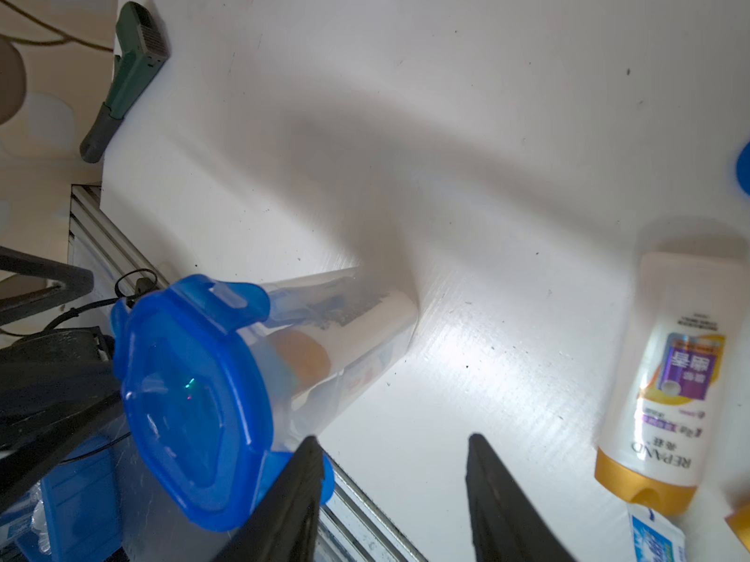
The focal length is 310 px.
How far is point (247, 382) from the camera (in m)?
0.100
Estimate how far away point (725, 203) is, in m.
0.145
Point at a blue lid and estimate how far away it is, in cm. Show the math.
Location: (198, 410)
Edges: (189, 276), (197, 523)
Apparent size = √((197 − 189)² + (523 − 276)²) = 247 px
Real size ≈ 8.7 cm
Depth = focal length × real size / apparent size = 310 × 8.7 / 247 = 10.9 cm
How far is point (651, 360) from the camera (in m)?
0.147
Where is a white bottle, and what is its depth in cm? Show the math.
Location: (695, 291)
Edges: (644, 505), (701, 256)
Apparent size = √((701 − 644)² + (505 − 256)²) = 255 px
Real size ≈ 11.7 cm
Depth = focal length × real size / apparent size = 310 × 11.7 / 255 = 14.2 cm
